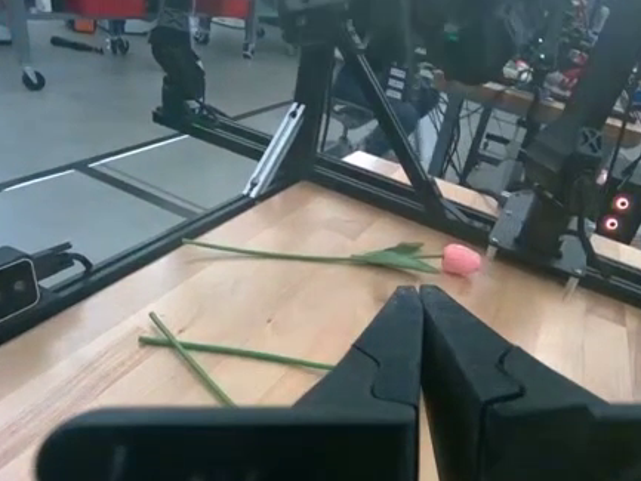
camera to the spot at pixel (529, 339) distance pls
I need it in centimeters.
47.4 cm
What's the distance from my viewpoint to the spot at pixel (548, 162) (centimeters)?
54.1 cm
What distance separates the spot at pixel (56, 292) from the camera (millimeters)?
430 mm
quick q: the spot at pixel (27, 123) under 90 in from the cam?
no
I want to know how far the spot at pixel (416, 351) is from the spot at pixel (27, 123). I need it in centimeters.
313.9 cm
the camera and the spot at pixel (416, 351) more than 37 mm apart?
yes
